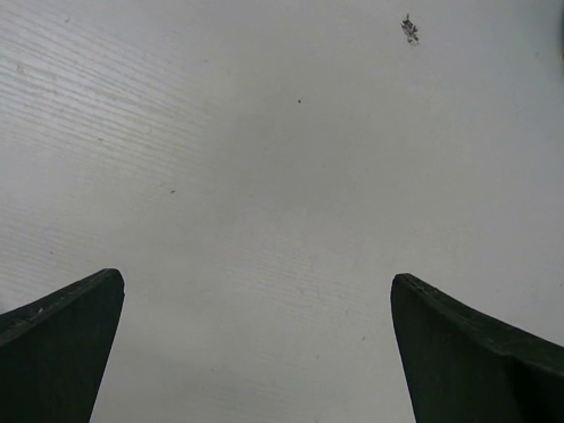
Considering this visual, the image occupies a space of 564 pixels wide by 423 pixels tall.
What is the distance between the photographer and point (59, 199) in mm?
259

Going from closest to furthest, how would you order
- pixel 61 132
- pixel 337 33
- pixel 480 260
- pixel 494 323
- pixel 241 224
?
1. pixel 494 323
2. pixel 61 132
3. pixel 241 224
4. pixel 337 33
5. pixel 480 260

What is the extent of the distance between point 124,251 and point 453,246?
0.256 m

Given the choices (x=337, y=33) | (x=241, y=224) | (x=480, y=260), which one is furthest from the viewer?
(x=480, y=260)

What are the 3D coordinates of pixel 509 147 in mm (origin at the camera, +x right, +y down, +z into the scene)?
(199, -56, 394)

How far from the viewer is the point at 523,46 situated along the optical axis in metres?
0.405

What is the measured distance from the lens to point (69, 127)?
0.263 metres

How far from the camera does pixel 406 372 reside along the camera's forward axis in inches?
5.23

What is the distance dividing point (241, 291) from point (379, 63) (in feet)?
0.664

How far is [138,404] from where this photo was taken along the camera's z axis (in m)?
0.270

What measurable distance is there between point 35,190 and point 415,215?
0.268 metres

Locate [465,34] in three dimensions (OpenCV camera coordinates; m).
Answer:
(0.154, -0.148, 0.380)

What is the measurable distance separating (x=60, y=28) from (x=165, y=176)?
0.106 m

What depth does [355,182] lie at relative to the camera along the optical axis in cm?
33.4

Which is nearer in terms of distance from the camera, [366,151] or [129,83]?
[129,83]

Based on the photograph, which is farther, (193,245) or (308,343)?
(308,343)

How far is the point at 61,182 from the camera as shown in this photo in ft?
0.853

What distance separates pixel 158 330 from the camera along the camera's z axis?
0.907 ft

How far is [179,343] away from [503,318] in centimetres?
27.8

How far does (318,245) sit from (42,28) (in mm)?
222

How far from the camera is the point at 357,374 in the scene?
0.329 metres

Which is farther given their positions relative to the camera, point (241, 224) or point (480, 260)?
point (480, 260)

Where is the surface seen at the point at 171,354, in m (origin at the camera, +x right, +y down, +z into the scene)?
(-0.071, 0.091, 0.279)
